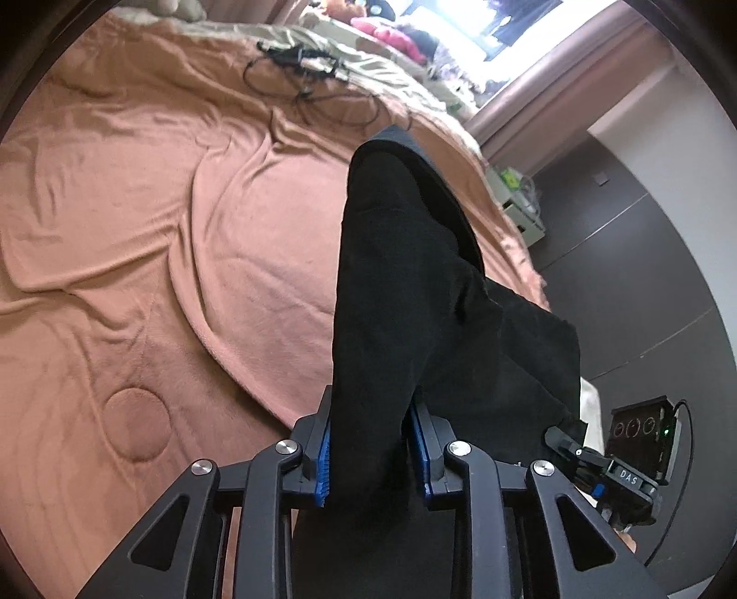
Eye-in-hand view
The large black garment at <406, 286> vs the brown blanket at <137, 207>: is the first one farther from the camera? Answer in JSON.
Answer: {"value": false}
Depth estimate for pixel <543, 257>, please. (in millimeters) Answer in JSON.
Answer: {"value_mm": 1432}
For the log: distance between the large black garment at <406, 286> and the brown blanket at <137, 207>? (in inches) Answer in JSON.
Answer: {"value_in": 11.4}
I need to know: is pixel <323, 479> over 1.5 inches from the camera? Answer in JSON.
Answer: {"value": true}
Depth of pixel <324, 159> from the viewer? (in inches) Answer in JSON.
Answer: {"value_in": 16.1}
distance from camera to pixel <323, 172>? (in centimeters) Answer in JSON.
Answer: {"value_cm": 39.6}
